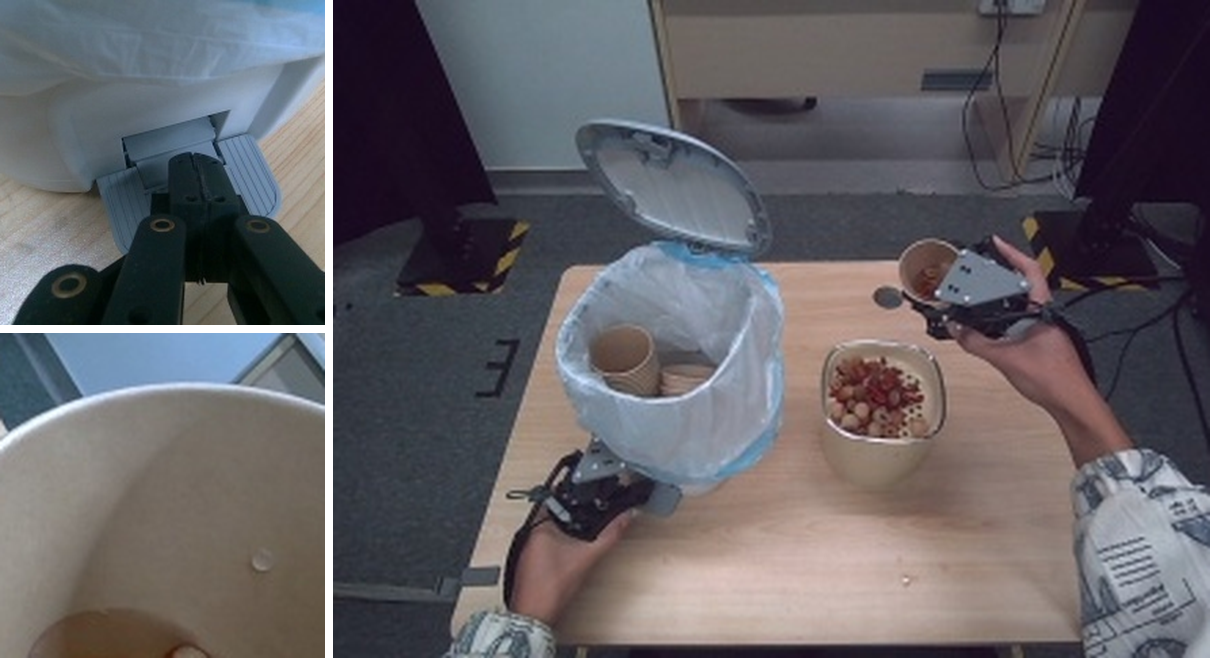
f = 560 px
### distance from the paper cup at (315, 509) to the surface at (143, 509) in m? Digits only.
0.034

### From the camera, how far is the surface at (143, 509) in m? Digits only.
0.116

### Please report the distance between the lens and the surface at (266, 576). Use m. Digits only.
0.120

